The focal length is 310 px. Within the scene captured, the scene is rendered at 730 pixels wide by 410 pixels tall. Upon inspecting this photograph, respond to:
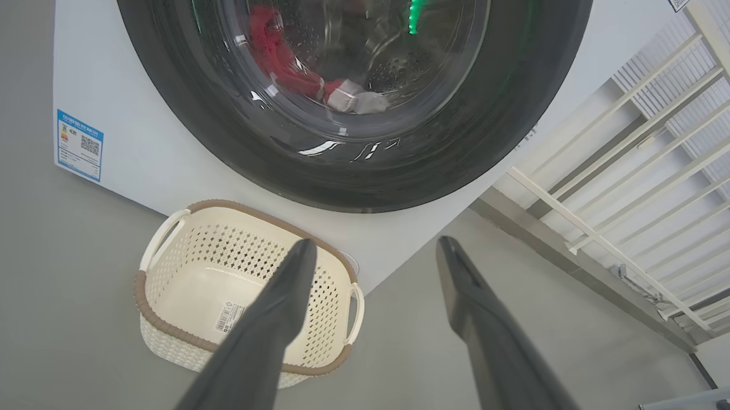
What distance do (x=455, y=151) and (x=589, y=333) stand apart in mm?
1440

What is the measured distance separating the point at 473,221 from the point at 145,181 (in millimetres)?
1257

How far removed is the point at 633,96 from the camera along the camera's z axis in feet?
4.217

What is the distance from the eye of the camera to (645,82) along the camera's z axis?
122.2cm

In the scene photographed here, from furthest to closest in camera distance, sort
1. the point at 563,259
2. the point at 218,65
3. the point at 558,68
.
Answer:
the point at 563,259 → the point at 218,65 → the point at 558,68

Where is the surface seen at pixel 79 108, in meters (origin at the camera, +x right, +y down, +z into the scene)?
(-0.408, -0.138, 0.446)

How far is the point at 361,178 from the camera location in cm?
43.0

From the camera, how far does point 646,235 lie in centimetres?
168.1

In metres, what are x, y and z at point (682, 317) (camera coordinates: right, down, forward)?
(2.267, 0.796, 1.992)

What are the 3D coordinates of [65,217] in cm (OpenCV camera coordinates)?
(-48.3, 2.0, 49.6)

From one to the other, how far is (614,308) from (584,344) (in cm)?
78.8

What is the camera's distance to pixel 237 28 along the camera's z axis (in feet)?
1.315

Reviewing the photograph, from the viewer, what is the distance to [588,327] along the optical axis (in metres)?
1.349

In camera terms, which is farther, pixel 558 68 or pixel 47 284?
pixel 47 284

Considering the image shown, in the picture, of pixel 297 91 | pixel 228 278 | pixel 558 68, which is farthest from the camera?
pixel 228 278

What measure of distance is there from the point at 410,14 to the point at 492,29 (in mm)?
120

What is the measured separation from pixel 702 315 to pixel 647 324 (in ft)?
1.705

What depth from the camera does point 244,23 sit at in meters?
0.417

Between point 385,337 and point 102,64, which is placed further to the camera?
point 385,337

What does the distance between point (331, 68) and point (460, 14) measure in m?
0.198

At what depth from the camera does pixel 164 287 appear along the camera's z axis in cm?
48.4

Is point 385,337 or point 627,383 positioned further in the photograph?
point 627,383

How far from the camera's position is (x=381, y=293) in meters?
0.773
